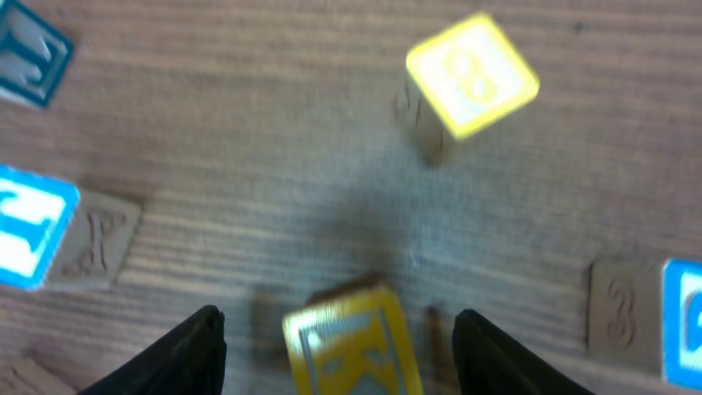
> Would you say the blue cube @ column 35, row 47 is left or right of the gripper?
Left
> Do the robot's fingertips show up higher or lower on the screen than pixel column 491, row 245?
Lower
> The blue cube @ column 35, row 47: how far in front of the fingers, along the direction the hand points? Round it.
0.07 m
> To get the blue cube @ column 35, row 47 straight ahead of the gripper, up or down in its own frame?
Up
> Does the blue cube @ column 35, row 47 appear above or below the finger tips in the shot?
Above
